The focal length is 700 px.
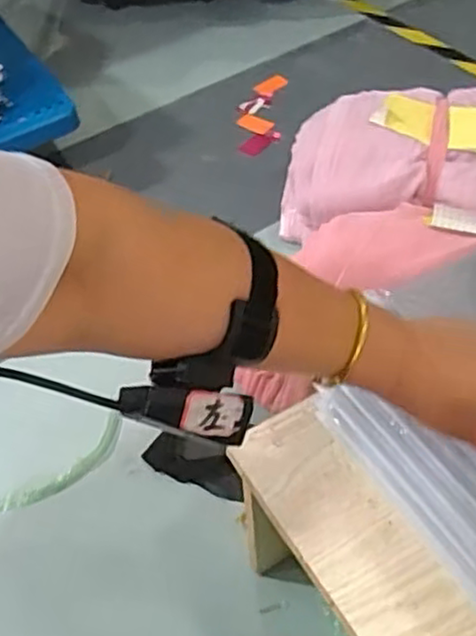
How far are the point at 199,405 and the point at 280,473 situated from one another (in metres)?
0.314

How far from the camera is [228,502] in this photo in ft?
3.272

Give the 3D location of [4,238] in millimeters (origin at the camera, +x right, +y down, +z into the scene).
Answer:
(-90, -31, 261)

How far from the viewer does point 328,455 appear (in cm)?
67.7

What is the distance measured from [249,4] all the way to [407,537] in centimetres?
169.4

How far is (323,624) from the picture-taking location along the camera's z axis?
2.927 ft

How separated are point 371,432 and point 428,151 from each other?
69.5cm

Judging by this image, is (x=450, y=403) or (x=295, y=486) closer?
(x=450, y=403)

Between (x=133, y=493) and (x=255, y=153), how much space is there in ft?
2.816

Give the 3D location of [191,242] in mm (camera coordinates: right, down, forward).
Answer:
(-24, -38, 346)

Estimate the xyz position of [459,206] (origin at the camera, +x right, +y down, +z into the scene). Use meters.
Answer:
(0.342, -0.176, 1.117)

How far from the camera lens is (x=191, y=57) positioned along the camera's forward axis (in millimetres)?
1884

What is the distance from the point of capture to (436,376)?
43.9 cm

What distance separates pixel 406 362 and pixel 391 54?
153.4 centimetres

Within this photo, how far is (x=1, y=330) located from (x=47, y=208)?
5.4 centimetres

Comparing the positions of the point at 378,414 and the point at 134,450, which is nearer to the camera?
the point at 378,414

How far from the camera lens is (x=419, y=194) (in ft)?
3.751

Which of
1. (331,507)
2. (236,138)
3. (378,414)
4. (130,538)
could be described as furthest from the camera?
(236,138)

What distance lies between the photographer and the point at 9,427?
3.578 ft

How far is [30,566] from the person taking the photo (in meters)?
0.966

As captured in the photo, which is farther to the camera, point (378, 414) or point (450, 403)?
point (378, 414)

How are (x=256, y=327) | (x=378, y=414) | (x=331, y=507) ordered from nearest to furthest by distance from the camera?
(x=256, y=327) → (x=378, y=414) → (x=331, y=507)

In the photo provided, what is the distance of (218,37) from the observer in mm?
1887
